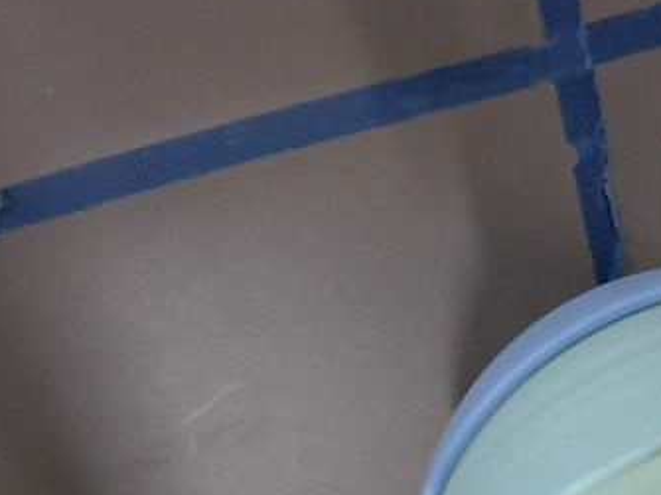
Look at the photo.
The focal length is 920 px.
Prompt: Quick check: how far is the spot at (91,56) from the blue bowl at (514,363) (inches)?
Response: 4.7

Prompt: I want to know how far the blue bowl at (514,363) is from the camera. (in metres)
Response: 0.185

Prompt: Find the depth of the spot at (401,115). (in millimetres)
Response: 220

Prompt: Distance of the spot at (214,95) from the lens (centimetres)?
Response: 22.2

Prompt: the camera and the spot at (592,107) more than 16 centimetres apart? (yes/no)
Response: Yes.

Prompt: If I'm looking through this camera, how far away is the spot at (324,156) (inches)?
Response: 8.8

